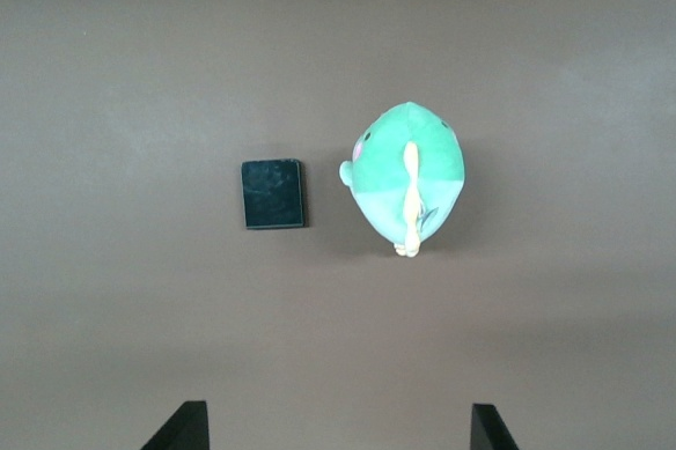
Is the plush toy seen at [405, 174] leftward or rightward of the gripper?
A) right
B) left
A
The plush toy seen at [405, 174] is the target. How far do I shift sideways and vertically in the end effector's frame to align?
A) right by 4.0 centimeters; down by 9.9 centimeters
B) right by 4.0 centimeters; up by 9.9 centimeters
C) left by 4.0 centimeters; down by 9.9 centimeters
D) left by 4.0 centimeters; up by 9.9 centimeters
B
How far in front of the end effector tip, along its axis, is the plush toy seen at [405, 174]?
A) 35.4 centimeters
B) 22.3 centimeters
B
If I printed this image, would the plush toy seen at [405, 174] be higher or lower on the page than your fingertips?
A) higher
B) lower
A
